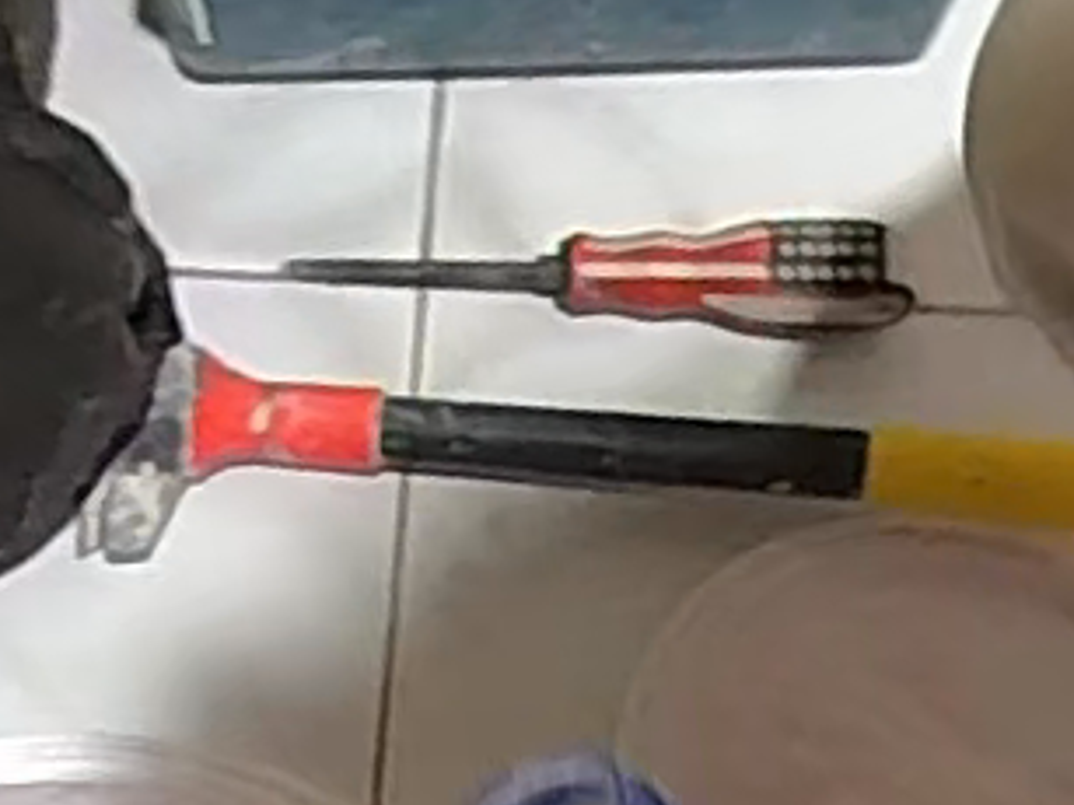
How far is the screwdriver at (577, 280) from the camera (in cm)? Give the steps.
Opposite edges: (180, 280), (900, 280)
Actual size parallel to the image plane ≈ 23.3 cm
Size in pixels = 900 - 180 = 720 px
Focal length ≈ 1950 px
Depth = focal length × actual size / size in pixels = 1950 × 23.3 / 720 = 63.1 cm
